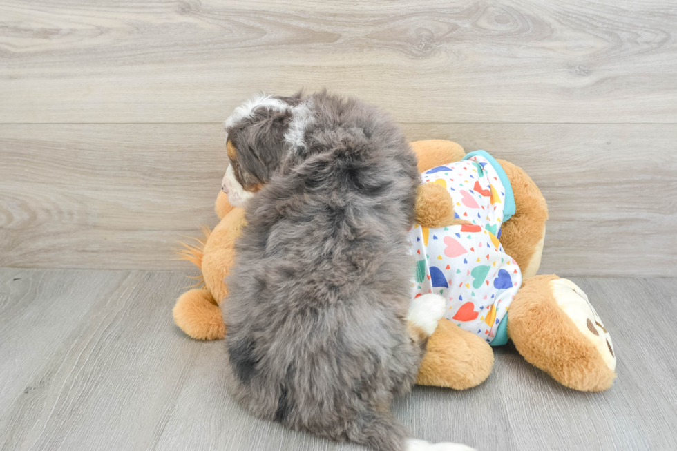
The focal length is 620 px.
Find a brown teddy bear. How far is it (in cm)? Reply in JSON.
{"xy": [453, 340], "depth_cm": 59.3}
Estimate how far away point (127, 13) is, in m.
0.707
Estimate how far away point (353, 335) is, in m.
0.519
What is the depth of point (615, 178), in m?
0.736
